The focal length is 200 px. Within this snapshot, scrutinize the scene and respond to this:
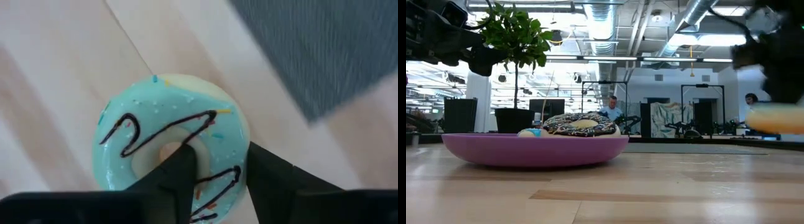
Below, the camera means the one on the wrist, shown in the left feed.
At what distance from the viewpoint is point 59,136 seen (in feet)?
0.542

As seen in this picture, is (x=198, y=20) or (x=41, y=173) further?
(x=41, y=173)

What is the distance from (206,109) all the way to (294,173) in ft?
0.138

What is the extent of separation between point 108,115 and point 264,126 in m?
0.105

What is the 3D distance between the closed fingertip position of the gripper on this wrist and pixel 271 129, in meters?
0.056

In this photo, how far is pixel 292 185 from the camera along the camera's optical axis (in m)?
0.061

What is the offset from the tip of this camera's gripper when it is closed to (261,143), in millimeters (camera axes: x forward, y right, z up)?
(40, 35, -3)

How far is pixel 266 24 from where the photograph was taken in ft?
0.461

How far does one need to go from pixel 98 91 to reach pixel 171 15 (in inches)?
3.18

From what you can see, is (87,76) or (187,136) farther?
(87,76)

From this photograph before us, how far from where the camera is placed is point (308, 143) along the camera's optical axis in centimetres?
14.5

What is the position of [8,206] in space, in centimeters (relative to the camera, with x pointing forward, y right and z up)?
(3.5, -3.4, -1.6)

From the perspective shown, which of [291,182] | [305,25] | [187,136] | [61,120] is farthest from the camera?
[61,120]

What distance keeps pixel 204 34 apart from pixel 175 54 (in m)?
0.026

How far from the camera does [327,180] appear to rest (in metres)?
0.146

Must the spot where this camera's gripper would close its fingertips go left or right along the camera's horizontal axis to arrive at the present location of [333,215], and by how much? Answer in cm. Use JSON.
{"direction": "right", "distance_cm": 1.8}

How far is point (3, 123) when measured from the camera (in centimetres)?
16.9

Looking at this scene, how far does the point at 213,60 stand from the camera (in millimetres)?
147

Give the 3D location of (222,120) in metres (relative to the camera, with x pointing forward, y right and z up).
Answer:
(0.090, 0.010, -0.003)

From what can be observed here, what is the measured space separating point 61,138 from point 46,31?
0.087 metres

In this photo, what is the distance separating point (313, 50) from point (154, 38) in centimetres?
11.4

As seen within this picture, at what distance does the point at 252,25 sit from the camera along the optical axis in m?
0.142

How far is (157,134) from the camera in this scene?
0.300ft

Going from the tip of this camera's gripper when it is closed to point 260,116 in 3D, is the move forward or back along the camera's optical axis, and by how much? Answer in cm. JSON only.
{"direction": "forward", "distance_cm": 3.8}

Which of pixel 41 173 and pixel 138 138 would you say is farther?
pixel 41 173

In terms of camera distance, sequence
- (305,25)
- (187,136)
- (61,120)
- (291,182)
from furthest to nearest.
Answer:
(61,120) > (305,25) > (187,136) > (291,182)

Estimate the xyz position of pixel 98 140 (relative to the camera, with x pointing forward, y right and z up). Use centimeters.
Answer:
(9.5, -4.8, -1.2)
